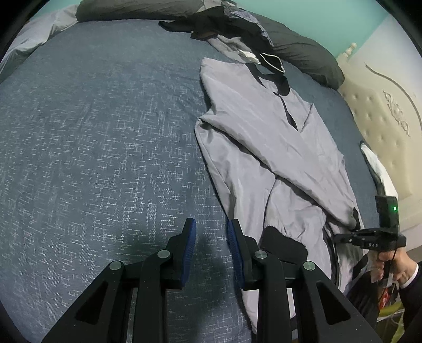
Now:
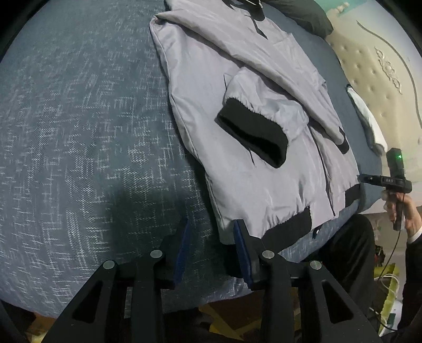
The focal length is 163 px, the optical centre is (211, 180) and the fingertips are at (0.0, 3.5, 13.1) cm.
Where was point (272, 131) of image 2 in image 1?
[297, 253]
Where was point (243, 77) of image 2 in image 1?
[278, 195]
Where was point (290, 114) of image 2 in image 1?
[312, 227]
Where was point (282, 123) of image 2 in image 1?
[306, 242]
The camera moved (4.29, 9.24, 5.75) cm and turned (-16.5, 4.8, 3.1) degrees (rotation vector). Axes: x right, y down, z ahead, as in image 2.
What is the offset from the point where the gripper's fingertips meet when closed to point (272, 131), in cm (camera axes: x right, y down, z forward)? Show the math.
In image 1: (297, 253)
Lens distortion: too large to triangulate
Depth ~ 16.7 cm
Right of the camera ~ 6.8 cm
Down from the camera ~ -5.6 cm
From the fingertips = (right, down, depth) - fingertips = (6.8, -5.6, 16.7) - (0.0, 3.5, 13.1) = (6.8, -9.1, 3.6) cm
Would closing now pinch that exact spot? no
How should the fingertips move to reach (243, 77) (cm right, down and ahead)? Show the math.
In image 1: (278, 195)
Lens distortion: too large to triangulate
Depth ~ 19.0 cm
Right of the camera ~ 4.4 cm
Down from the camera ~ -14.4 cm
From the fingertips = (right, down, depth) - fingertips = (4.4, -14.4, 19.0) - (0.0, 3.5, 13.1) = (4.4, -17.9, 5.9) cm
Would closing now pinch that exact spot? no
